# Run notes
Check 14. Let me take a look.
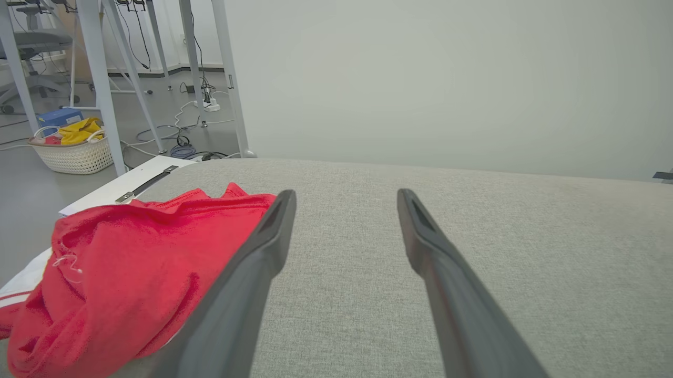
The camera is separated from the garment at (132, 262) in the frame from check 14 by 182 millimetres.
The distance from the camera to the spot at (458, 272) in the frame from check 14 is 68 millimetres.
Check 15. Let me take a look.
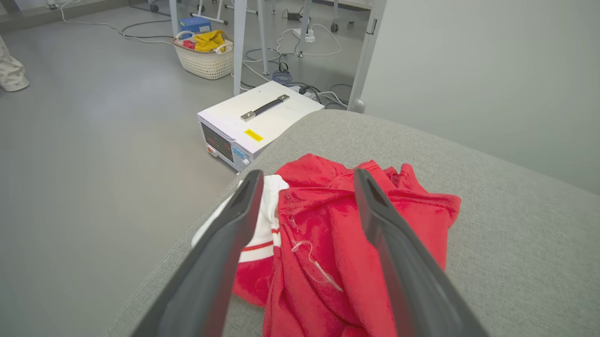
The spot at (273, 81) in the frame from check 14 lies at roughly 634 millimetres from the camera.
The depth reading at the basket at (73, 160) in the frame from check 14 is 1008 millimetres.
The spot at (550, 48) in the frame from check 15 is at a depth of 394 millimetres.
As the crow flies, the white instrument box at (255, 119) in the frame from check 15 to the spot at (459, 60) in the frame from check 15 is 529 millimetres.
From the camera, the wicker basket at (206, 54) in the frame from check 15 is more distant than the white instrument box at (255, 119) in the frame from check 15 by 382 millimetres.
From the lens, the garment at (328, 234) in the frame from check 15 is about 162 millimetres away.
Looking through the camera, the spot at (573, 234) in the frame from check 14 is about 311 millimetres away.
